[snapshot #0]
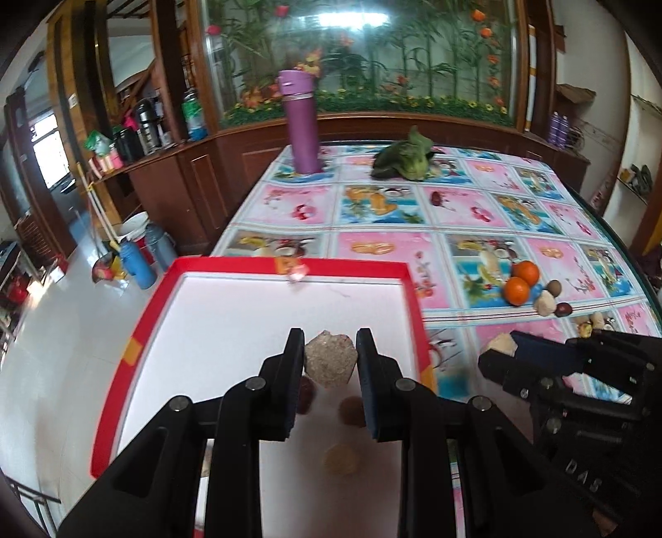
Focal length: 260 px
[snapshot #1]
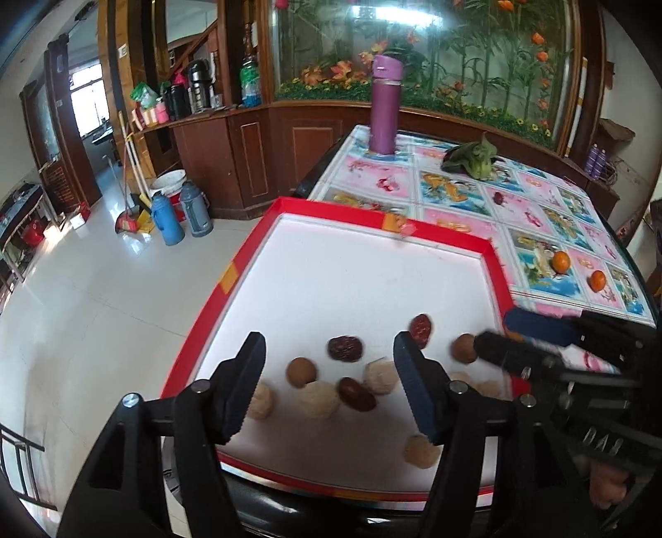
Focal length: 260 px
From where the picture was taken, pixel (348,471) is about 13 centimetres away.
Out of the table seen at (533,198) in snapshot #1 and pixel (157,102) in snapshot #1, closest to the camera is the table seen at (533,198) in snapshot #1.
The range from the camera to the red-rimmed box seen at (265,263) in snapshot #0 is 26 centimetres.
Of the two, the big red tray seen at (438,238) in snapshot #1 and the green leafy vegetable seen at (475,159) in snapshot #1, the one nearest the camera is the big red tray.
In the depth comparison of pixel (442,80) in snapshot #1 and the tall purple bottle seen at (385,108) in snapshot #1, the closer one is the tall purple bottle seen at (385,108) in snapshot #1.
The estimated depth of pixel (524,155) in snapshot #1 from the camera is 102 centimetres.
